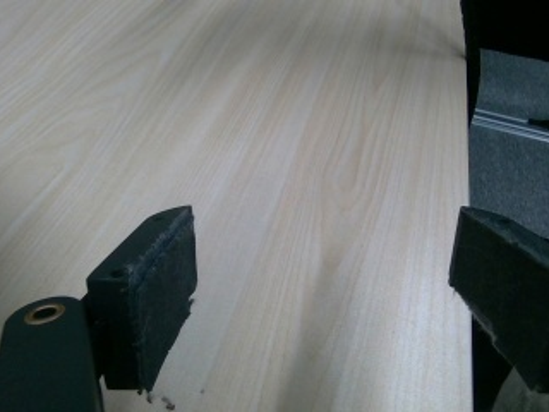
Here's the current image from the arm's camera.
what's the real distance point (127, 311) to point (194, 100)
21.3 centimeters
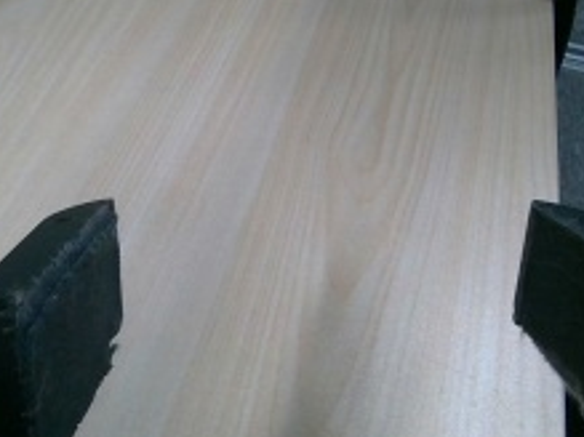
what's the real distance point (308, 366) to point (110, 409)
5.7 centimeters
